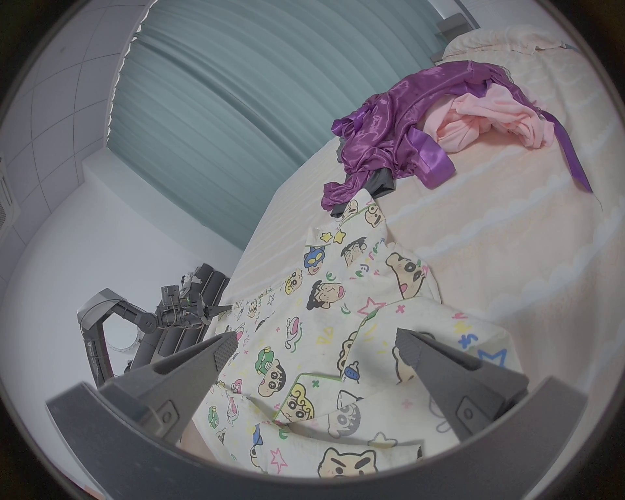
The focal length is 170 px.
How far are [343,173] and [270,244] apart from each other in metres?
0.320

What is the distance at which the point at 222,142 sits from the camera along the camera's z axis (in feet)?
4.287

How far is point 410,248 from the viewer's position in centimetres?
17.0

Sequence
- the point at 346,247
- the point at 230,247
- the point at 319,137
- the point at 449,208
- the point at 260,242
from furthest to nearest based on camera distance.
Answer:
the point at 230,247 > the point at 319,137 > the point at 260,242 > the point at 346,247 > the point at 449,208

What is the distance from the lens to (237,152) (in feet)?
4.554

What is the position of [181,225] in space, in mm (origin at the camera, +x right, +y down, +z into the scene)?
(-1725, -323, 1851)

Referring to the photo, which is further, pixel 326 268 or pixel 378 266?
pixel 326 268

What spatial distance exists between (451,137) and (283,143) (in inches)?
56.36

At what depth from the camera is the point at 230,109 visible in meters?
1.079

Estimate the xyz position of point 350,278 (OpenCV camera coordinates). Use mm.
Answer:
(44, 33, 192)

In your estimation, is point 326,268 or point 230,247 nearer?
point 326,268

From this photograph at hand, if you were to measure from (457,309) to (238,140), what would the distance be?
1.778 m

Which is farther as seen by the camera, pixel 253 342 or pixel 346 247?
pixel 253 342

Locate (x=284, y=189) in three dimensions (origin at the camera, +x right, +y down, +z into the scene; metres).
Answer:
(-0.184, -0.404, 1.070)

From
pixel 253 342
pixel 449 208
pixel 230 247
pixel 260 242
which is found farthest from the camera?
pixel 230 247

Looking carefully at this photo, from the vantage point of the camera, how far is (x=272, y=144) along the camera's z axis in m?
1.309

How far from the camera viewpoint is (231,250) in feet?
7.606

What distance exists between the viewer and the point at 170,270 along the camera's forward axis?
1.698 meters

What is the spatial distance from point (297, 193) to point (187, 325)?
64.7 centimetres

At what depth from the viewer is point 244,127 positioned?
120.8 centimetres

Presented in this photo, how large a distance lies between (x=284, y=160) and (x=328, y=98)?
644 mm

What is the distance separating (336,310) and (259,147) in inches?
63.43

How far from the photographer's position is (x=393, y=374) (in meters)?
0.102
